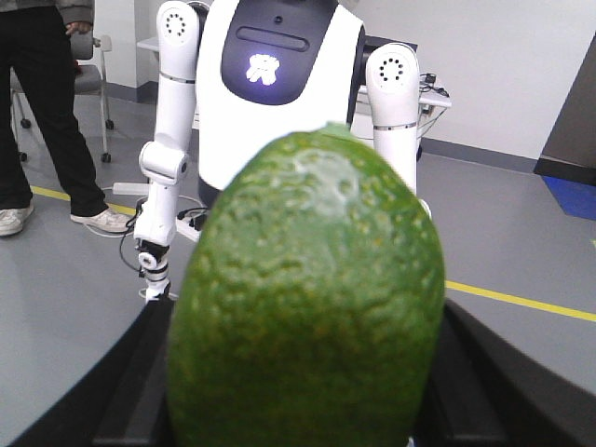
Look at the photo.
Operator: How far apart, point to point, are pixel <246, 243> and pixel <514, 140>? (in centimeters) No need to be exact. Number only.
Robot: 393
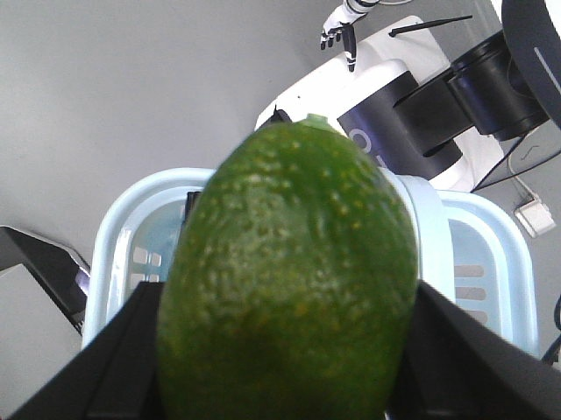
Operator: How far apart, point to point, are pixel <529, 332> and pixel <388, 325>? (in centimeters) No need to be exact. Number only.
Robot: 27
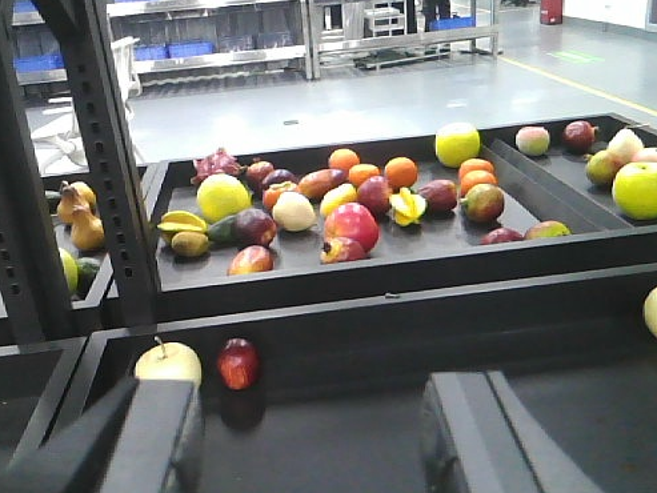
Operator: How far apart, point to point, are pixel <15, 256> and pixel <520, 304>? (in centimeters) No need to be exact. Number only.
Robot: 69
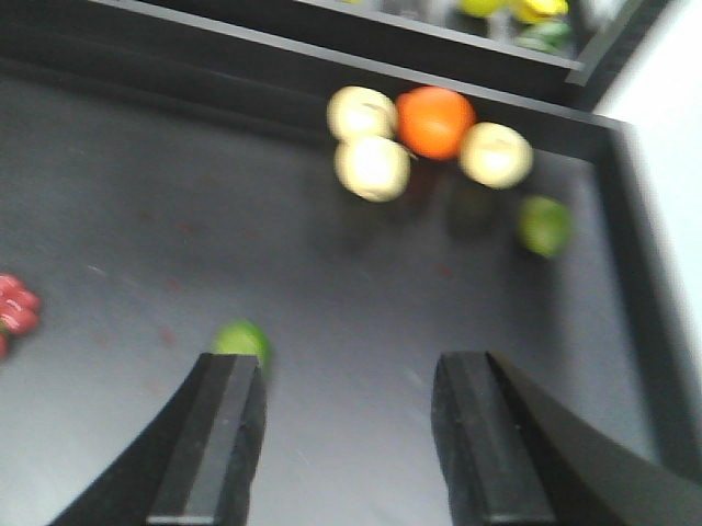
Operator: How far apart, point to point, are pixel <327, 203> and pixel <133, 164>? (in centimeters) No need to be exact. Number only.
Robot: 25
